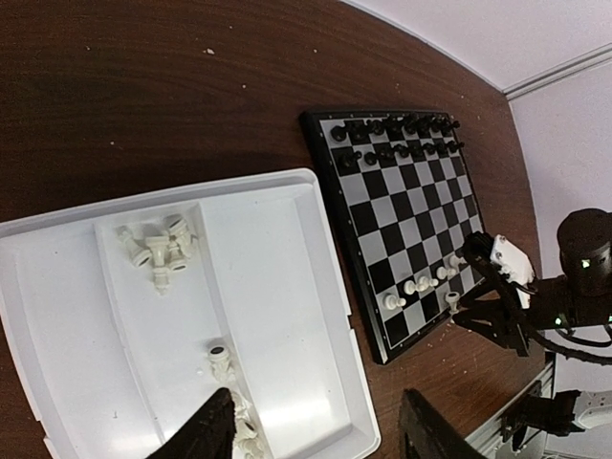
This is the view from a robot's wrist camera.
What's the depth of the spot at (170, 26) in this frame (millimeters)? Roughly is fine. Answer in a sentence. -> The distance between the lens and the spot at (170, 26) is 264 mm.
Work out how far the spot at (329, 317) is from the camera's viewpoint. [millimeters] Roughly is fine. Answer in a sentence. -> The spot at (329, 317) has a depth from the camera of 299 mm.
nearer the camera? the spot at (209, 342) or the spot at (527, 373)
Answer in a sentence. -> Between the spot at (209, 342) and the spot at (527, 373), the one more in the foreground is the spot at (209, 342).
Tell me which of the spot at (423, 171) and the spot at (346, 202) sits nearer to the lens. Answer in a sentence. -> The nearer to the camera, of the spot at (423, 171) and the spot at (346, 202), is the spot at (346, 202).
